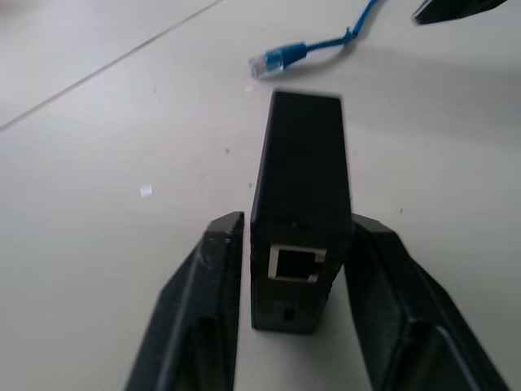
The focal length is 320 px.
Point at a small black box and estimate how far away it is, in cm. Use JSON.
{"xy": [301, 212], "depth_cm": 7.6}
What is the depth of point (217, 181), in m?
0.156
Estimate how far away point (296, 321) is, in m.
0.101
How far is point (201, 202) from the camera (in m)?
0.148
